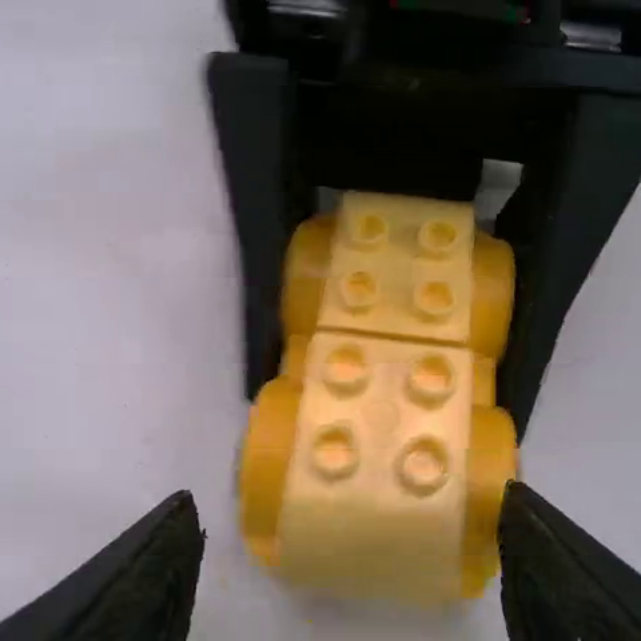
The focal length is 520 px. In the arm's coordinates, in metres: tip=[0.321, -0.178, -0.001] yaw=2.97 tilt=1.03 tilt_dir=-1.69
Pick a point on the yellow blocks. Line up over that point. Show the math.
Yellow blocks: pixel (379, 468)
Spot straight below the gripper: (351, 524)
Error right in the image ≈ 0.007 m
Error up in the image ≈ 0.009 m
Image right, in the arm's axes = (cos(yaw), sin(yaw)) = (cos(2.97), sin(2.97)) = (-0.985, 0.171)
Image up, in the arm's axes = (-sin(yaw), cos(yaw)) = (-0.171, -0.985)
Move = error right × image right + error up × image up = 0.007 × (-0.985, 0.171) + 0.009 × (-0.171, -0.985) = (-0.008, -0.008) m
Goal = tip + move = (0.321, -0.178) + (-0.008, -0.008) = (0.313, -0.186) m
Length of the move = √((-0.008)² + (-0.008)²) = 0.011 m
Already lined up (within 0.02 m)? 0.011 < 0.02, so yes
